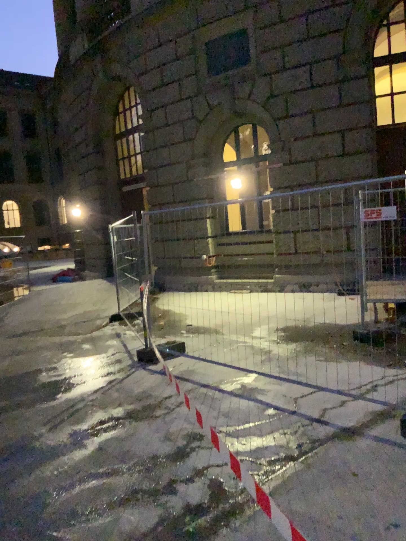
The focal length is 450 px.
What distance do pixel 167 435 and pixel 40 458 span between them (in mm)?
976

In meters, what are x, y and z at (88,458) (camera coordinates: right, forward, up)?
(-0.85, 3.36, -1.45)

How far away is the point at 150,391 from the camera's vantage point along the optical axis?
15.3ft

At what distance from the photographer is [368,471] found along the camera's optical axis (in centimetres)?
293

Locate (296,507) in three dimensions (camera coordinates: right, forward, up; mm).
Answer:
(537, 2570, -1388)

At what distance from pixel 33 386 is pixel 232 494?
9.81ft

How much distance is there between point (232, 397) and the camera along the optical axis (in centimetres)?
435

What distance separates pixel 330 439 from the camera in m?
3.40

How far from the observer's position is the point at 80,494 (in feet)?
9.50

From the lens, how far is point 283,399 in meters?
4.23

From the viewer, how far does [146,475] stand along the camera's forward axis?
308cm

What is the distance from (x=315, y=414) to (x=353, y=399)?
0.51 metres

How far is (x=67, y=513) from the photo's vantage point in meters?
2.70

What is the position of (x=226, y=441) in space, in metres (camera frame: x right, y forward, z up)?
(0.19, 3.46, -1.37)

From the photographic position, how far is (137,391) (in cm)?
468
